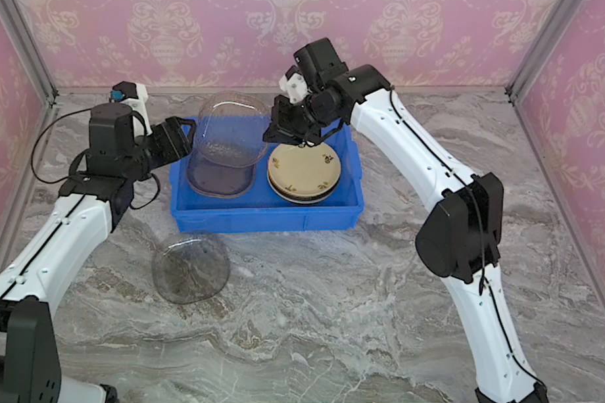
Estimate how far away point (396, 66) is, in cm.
121.2
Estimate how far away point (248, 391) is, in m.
0.802
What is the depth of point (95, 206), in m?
0.598
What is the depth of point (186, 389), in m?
0.806
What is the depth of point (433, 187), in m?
0.601
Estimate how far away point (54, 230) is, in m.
0.542
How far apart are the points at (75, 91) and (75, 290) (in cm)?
55.8
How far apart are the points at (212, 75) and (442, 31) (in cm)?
56.2
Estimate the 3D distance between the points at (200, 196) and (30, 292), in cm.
55.4
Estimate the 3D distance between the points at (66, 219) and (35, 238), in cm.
4.1
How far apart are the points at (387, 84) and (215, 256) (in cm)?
48.0
